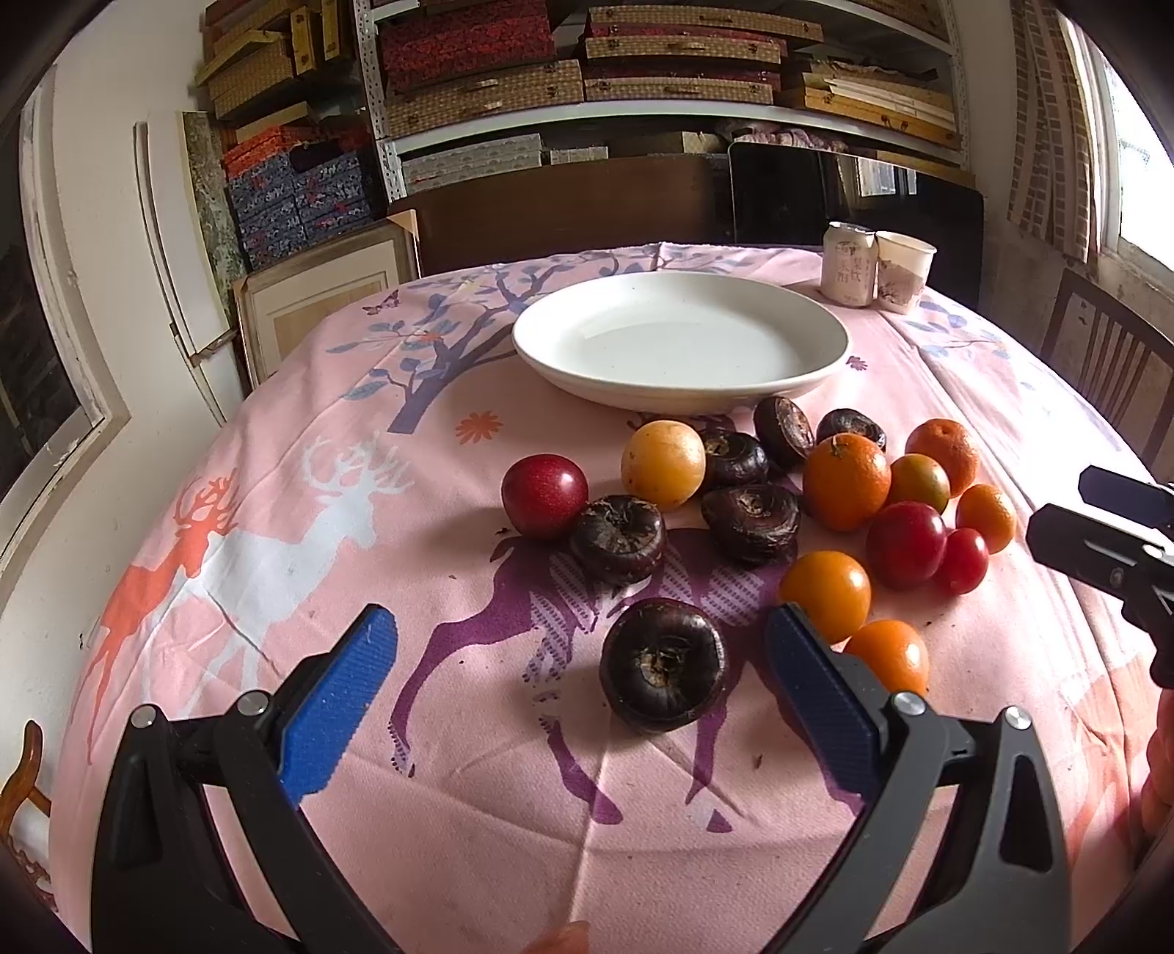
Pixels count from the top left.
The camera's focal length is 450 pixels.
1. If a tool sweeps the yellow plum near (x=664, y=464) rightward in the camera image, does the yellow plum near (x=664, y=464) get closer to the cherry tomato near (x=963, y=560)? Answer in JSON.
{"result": "yes"}
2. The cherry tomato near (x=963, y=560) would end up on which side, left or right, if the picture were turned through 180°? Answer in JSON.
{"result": "left"}
